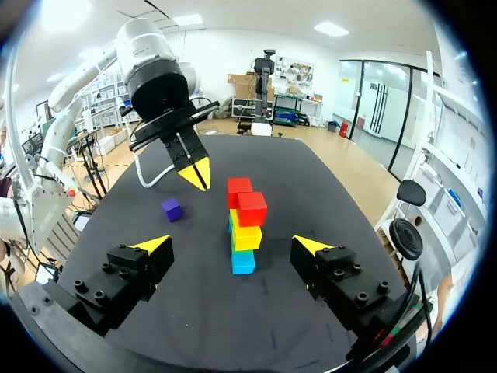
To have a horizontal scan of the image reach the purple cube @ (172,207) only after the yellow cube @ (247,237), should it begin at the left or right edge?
right
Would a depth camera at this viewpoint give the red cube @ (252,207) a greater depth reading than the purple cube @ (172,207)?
no
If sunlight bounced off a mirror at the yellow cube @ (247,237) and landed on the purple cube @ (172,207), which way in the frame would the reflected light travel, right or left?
left
